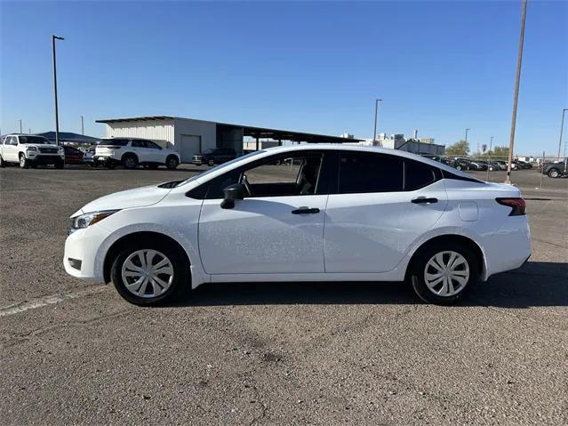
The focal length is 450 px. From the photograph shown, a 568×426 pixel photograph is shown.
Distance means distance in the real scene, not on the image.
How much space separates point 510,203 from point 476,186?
380 mm

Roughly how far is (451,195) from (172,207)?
2800 mm

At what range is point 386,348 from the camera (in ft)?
12.1

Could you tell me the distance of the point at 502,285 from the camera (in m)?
5.42

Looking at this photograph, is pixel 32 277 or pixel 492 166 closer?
pixel 32 277

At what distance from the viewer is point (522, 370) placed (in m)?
3.34

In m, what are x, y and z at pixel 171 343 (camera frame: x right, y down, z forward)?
(-0.93, 1.07, 3.69)

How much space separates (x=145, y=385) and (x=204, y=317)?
3.89 feet

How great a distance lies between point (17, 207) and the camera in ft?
34.4

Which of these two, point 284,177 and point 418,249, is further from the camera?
point 284,177

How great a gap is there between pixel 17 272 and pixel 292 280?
3.53 m

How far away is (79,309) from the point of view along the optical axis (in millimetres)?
4389

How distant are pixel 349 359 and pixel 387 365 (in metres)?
0.28

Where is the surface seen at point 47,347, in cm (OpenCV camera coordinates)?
(-190, 108, 360)

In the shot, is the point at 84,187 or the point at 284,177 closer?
the point at 284,177

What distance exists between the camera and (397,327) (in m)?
4.08

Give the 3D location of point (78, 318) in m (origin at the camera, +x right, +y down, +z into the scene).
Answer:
(-1.91, 0.98, 4.17)

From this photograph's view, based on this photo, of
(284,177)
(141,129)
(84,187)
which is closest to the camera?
(284,177)

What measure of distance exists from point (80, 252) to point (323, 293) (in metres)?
2.54

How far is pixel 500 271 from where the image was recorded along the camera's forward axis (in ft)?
15.4

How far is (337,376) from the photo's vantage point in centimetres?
322

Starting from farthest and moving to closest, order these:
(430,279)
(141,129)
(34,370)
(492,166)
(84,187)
(492,166) > (141,129) > (84,187) > (430,279) > (34,370)

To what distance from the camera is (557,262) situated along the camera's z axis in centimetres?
665
